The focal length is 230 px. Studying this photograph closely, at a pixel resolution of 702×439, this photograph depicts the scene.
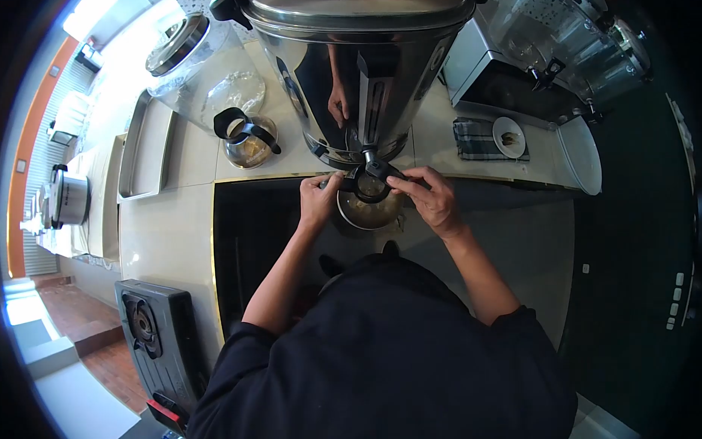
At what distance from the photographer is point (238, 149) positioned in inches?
21.79

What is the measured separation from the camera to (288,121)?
0.630m

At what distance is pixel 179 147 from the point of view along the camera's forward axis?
63.8 centimetres

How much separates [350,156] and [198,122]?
569 millimetres

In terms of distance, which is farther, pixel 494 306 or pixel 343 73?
pixel 494 306

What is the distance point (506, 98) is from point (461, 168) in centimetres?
34.0

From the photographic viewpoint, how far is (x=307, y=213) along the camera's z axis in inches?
17.51

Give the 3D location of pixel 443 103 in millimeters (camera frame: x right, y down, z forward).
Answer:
(301, -383, 650)

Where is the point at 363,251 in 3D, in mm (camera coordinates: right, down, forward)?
(80, 212, 1510)

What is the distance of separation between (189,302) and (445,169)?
0.892 metres

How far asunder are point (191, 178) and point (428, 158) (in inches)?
29.35

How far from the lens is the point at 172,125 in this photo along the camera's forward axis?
0.632 m

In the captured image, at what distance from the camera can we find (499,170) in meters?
0.621

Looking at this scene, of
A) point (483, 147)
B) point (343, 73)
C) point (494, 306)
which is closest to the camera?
point (343, 73)

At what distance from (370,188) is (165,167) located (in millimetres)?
743

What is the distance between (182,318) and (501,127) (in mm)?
1189

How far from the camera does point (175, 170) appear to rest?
24.96 inches

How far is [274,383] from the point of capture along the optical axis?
0.195 metres

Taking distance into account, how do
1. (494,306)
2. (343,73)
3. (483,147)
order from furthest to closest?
(483,147) → (494,306) → (343,73)

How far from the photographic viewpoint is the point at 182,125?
0.635 metres

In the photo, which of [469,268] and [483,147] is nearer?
[469,268]

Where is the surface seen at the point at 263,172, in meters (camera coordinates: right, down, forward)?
(-0.269, -0.146, 0.673)
